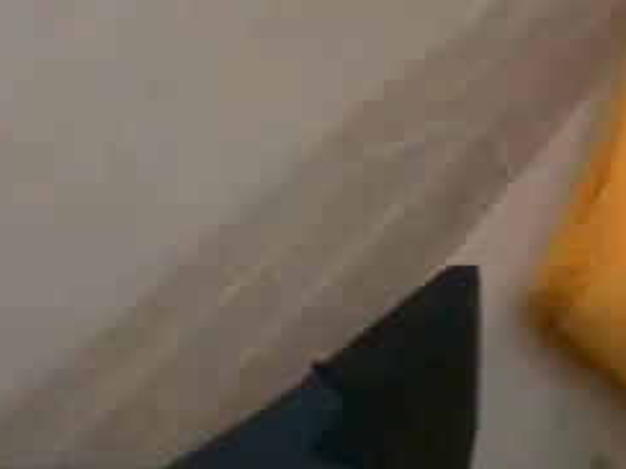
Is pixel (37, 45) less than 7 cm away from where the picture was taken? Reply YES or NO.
NO

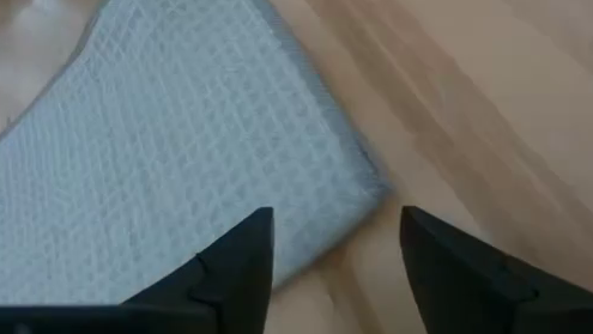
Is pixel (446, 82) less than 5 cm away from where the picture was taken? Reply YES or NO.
NO

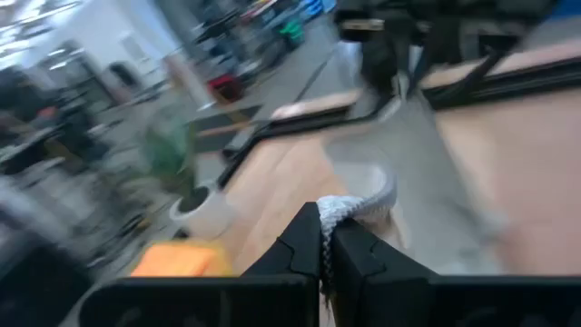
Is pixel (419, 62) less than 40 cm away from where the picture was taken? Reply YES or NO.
YES

